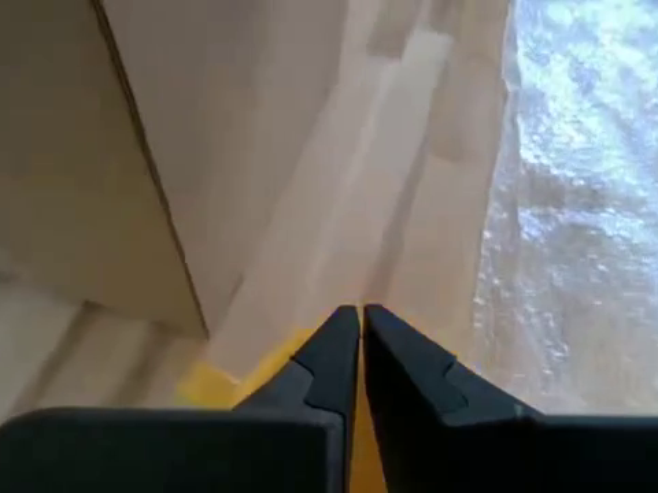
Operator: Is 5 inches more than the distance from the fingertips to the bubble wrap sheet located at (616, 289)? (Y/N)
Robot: N
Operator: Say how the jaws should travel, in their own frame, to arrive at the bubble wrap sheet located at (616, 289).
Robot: right: 6.8 inches, down: 2.4 inches, forward: 6.0 inches
